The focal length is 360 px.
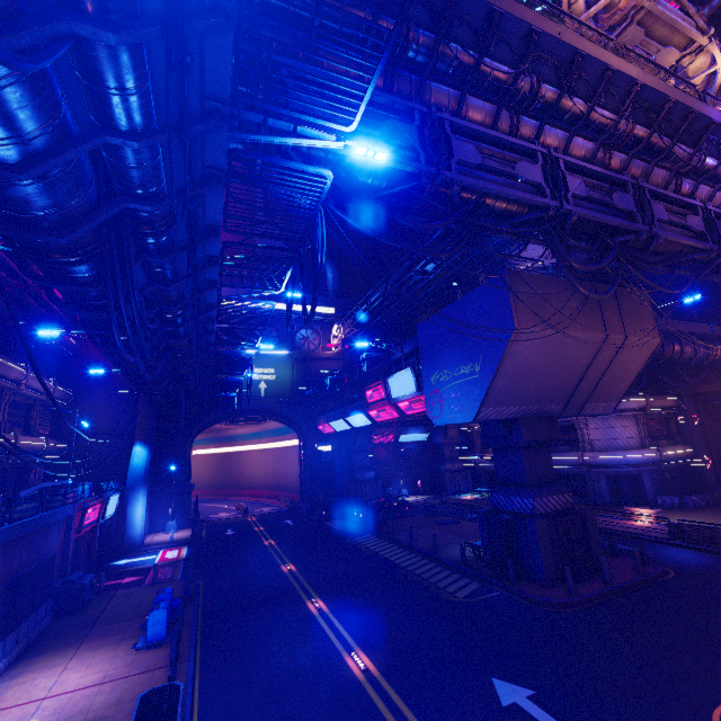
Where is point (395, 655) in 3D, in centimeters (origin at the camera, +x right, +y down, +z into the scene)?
(117, 968, 1185)

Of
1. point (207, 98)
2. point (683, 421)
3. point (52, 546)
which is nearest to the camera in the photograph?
point (207, 98)

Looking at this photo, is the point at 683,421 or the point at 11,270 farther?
the point at 683,421

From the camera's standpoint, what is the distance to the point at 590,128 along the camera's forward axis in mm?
13648

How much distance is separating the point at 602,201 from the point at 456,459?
38.9 m

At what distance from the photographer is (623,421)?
32.1 metres

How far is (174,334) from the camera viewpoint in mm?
13758

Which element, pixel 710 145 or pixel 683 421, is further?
pixel 683 421

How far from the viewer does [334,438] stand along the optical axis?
134 feet

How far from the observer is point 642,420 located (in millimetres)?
32000

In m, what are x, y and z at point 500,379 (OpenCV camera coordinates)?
(6.35, 0.84, 16.31)

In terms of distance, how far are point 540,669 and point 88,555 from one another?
85.6ft

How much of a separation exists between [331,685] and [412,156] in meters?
15.9

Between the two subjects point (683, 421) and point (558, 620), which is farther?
point (683, 421)

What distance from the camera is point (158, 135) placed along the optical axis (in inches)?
214

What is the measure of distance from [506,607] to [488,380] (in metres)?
9.27

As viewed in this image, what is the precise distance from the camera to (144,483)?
1185 inches

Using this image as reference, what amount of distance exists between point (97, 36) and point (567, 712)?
15423mm

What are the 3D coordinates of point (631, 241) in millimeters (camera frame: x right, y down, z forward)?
(11303, -4958, 15039)

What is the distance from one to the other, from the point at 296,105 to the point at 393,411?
2038 centimetres

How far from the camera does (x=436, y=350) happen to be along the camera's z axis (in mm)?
19984

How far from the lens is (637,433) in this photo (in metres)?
31.9

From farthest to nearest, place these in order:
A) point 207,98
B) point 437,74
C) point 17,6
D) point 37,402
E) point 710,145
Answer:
point 37,402
point 710,145
point 437,74
point 207,98
point 17,6
